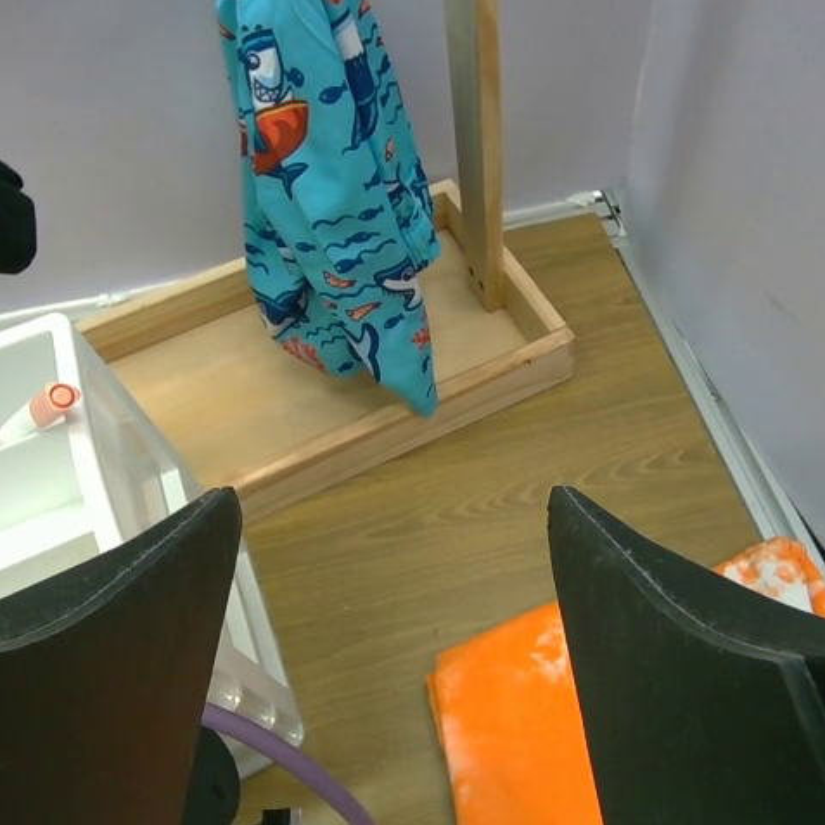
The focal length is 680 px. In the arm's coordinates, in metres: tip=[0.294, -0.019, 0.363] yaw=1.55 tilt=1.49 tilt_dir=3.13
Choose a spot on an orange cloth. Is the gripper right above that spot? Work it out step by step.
Orange cloth: at (504, 701)
Spot straight below the gripper: (470, 751)
Gap right in the picture ≈ 0.022 m
Gap up in the picture ≈ 0.026 m
Picture right, in the arm's axes = (cos(yaw), sin(yaw)) = (cos(1.55), sin(1.55)) = (0.021, 1.000)
Picture up, in the arm's axes = (-sin(yaw), cos(yaw)) = (-1.000, 0.021)
Move = gap right * picture right + gap up * picture up = 0.022 * (0.021, 1.000) + 0.026 * (-1.000, 0.021) = (-0.026, 0.023) m
Target = tip + move = (0.294, -0.019) + (-0.026, 0.023) = (0.268, 0.004) m
Distance to move = sqrt((-0.026)^2 + 0.023^2) = 0.035 m
Lined up (within 0.02 m)? 0.035 >= 0.02, so no
